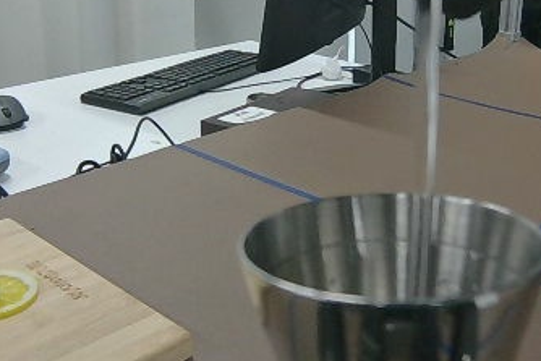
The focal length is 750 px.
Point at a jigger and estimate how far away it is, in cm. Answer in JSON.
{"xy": [370, 258], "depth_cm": 22.5}
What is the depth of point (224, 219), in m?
0.669
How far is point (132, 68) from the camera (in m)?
1.565
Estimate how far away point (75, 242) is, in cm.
61.9
